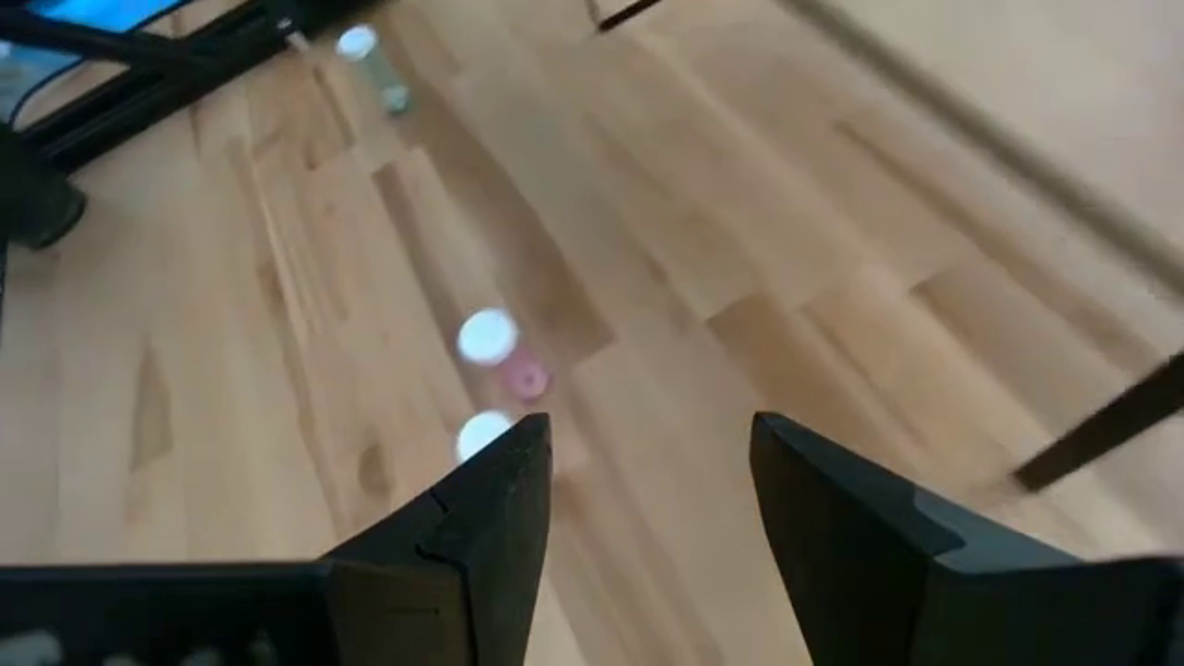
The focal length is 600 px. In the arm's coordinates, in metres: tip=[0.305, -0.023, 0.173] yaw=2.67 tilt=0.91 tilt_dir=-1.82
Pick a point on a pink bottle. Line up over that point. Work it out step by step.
Pink bottle: at (487, 341)
Going straight down, the gripper lands at: (742, 576)
Error right in the picture ≈ -0.099 m
Error up in the picture ≈ 0.095 m
Picture right, in the arm's axes = (cos(yaw), sin(yaw)) = (cos(2.67), sin(2.67)) = (-0.891, 0.454)
Picture up, in the arm's axes = (-sin(yaw), cos(yaw)) = (-0.454, -0.891)
Move = error right × picture right + error up × picture up = -0.099 × (-0.891, 0.454) + 0.095 × (-0.454, -0.891) = (0.045, -0.130) m
New position = tip + move = (0.305, -0.023) + (0.045, -0.130) = (0.350, -0.153) m
Length of the move = √(0.045² + (-0.130)²) = 0.138 m
Already lined up (within 0.02 m)? 0.138 ≥ 0.02, so no
